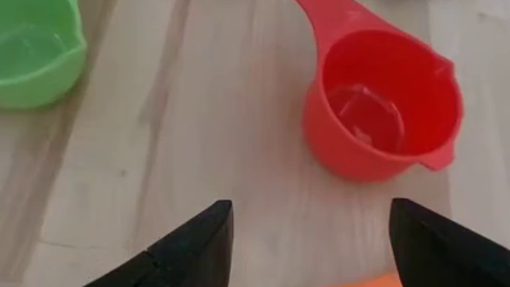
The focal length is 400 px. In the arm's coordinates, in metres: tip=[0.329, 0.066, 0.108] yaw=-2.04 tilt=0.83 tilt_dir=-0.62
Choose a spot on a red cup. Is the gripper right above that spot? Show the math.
Red cup: at (382, 106)
Going straight down, the gripper lands at: (256, 277)
Error right in the image ≈ 0.082 m
Error up in the image ≈ 0.110 m
Image right, in the arm's axes = (cos(yaw), sin(yaw)) = (cos(-2.04), sin(-2.04)) = (-0.452, -0.892)
Image up, in the arm's axes = (-sin(yaw), cos(yaw)) = (0.892, -0.452)
Move = error right × image right + error up × image up = 0.082 × (-0.452, -0.892) + 0.110 × (0.892, -0.452) = (0.061, -0.123) m
New position = tip + move = (0.329, 0.066) + (0.061, -0.123) = (0.390, -0.057) m
Length of the move = √(0.061² + (-0.123)²) = 0.137 m
Lined up (within 0.02 m)? 0.137 ≥ 0.02, so no
